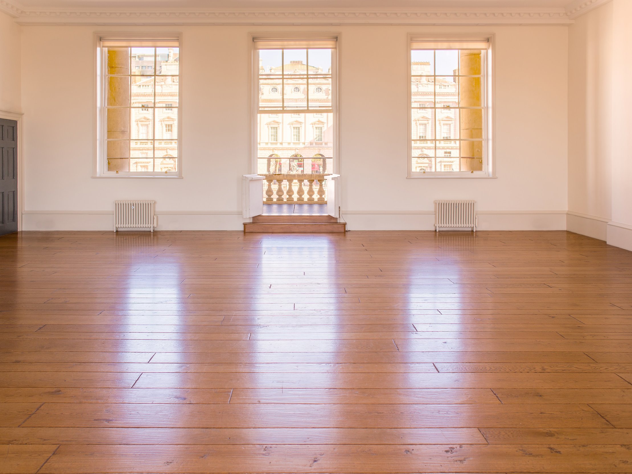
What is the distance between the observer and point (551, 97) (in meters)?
10.0

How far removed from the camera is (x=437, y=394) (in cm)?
288

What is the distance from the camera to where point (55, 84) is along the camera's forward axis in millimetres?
9897

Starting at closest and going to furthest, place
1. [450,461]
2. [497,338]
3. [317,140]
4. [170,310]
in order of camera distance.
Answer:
1. [450,461]
2. [497,338]
3. [170,310]
4. [317,140]

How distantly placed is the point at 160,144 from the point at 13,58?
2.64 m

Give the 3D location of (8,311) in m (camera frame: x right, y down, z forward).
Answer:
(-2.30, 0.56, 4.45)

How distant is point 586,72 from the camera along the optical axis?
926 centimetres

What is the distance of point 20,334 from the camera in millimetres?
3861

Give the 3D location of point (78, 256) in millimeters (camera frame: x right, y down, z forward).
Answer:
(-2887, 237, 7261)

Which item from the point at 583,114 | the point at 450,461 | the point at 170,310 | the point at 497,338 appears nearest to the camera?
the point at 450,461

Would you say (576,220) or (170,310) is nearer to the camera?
(170,310)

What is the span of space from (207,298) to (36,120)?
6669 mm

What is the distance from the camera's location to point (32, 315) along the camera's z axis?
14.3 ft

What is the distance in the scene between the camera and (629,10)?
792 cm

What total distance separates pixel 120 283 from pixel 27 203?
5.47 meters

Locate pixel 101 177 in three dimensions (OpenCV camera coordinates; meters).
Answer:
(-3.60, -1.00, 10.03)

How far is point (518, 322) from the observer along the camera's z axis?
13.9 ft

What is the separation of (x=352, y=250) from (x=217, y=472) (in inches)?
230

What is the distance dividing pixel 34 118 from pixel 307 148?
506cm

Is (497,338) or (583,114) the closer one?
(497,338)

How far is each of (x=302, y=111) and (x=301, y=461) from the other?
862 cm

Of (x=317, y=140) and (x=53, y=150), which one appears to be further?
(x=317, y=140)

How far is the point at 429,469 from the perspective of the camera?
7.12ft
